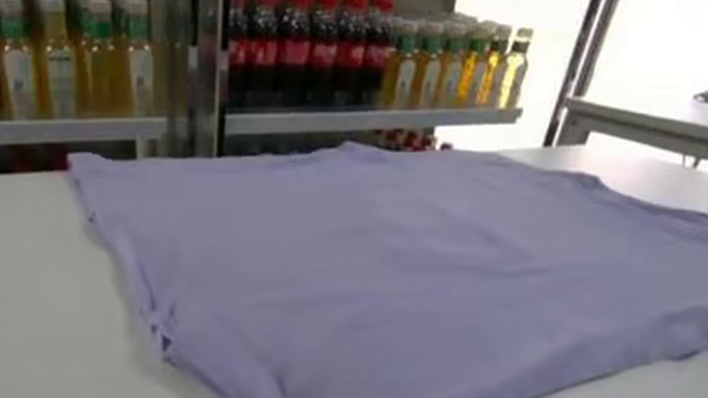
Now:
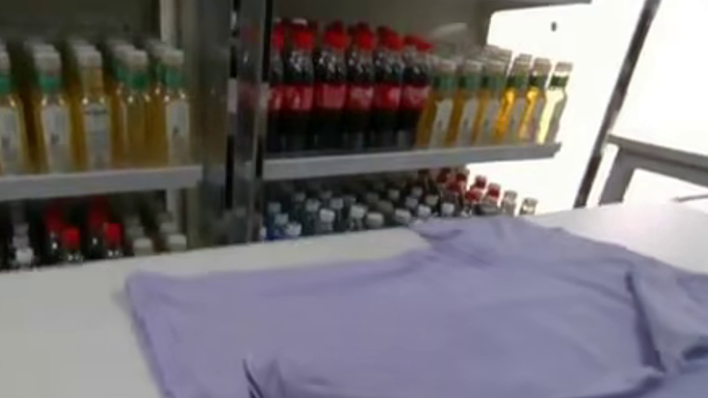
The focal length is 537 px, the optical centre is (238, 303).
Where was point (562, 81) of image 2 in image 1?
[523, 47]
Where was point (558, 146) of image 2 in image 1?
[519, 112]
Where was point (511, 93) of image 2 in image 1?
[472, 57]
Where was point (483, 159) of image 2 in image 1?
[445, 122]
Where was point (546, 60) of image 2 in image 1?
[508, 26]
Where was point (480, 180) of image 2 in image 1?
[446, 145]
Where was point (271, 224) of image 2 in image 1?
hidden
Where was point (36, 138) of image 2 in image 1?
[0, 83]
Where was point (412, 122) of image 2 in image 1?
[375, 81]
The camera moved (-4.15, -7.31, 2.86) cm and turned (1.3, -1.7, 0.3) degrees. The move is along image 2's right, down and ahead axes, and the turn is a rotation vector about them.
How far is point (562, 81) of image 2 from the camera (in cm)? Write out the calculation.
In image 1: (523, 47)
Lens distortion: small
With the camera's turn undone = (523, 47) rotated by (-1.3, 1.7, -0.3) degrees = (539, 56)
Disparity in y = 56 - 81 = -25 px
Pixels from centre = 56 - 303 = -247 px
Depth = (focal length · move down - pixels from centre · move ahead) / disparity = (537 · (-7.31) - (-247) · 2.86) / (-25) = (-3925.47 - (-706.42)) / (-25) = -3219.05 / (-25) = 128.8 cm
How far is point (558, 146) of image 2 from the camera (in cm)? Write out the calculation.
In image 1: (519, 112)
Lens distortion: small
With the camera's turn undone = (519, 112) rotated by (-1.3, 1.7, -0.3) degrees = (536, 121)
Disparity in y = 121 - 146 = -25 px
Pixels from centre = 121 - 303 = -182 px
Depth = (focal length · move down - pixels from centre · move ahead) / disparity = (537 · (-7.31) - (-182) · 2.86) / (-25) = (-3925.47 - (-520.52)) / (-25) = -3404.95 / (-25) = 136.2 cm
